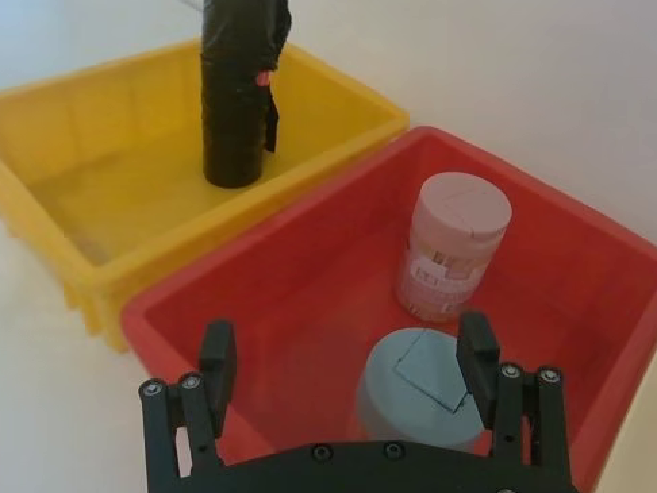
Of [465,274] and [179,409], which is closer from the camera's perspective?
[179,409]

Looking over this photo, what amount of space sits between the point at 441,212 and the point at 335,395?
11.0 centimetres

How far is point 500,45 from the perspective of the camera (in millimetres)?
396

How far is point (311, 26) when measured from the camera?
0.51 metres

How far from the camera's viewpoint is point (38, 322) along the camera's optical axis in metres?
0.29

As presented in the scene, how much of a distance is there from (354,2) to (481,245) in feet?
0.97

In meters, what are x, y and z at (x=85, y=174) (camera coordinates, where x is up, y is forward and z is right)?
(0.052, 0.377, -0.174)

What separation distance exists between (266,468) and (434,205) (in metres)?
0.19

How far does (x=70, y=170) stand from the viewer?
1.234ft

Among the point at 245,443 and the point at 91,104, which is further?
the point at 91,104

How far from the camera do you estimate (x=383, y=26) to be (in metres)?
0.46

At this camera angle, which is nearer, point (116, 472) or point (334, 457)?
point (334, 457)

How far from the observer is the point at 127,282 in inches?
9.53

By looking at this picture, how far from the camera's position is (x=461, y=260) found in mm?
280

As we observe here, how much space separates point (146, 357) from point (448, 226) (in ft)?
0.50

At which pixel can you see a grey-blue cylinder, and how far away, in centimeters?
[417, 384], 20.1 centimeters

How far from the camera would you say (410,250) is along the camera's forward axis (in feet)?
0.98

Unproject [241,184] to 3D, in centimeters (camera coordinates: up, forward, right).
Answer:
(4.6, 38.6, -6.4)
